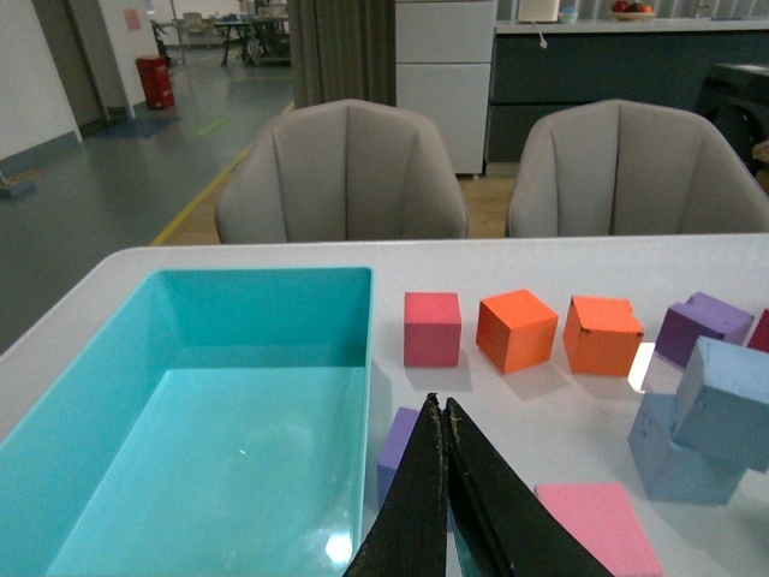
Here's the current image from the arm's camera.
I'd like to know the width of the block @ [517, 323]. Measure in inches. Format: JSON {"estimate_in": 4}
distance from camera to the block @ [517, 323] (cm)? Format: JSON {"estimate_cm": 48}
